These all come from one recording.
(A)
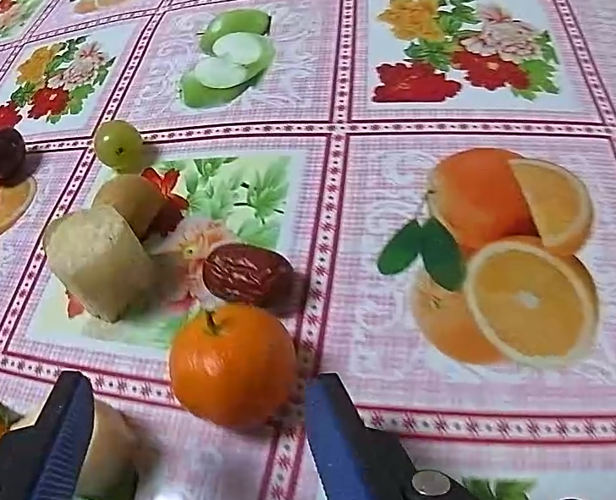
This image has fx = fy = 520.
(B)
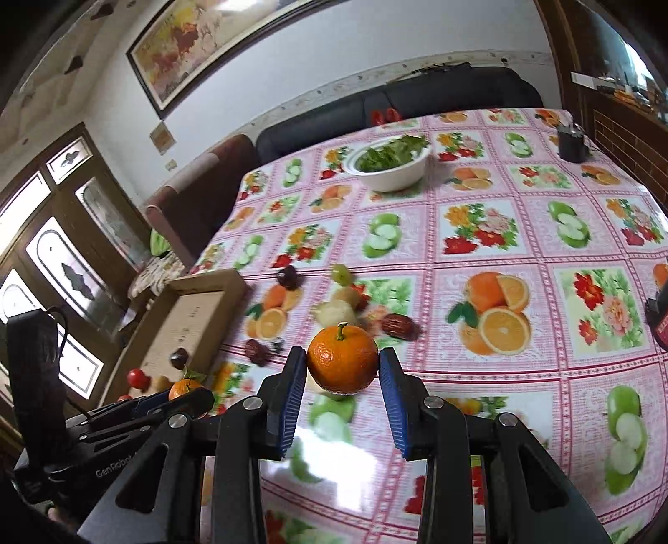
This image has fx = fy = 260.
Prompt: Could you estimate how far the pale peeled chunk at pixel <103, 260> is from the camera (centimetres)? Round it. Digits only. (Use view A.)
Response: 16

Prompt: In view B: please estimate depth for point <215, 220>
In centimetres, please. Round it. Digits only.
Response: 144

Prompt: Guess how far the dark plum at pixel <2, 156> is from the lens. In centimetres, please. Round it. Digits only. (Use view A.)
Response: 23

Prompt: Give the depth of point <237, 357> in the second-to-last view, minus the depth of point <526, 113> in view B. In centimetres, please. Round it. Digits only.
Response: -23

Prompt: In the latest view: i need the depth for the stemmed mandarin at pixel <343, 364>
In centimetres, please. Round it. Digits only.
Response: 12

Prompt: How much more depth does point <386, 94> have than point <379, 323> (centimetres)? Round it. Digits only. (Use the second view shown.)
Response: 91

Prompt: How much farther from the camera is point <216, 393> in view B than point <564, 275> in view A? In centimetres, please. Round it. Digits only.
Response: 9

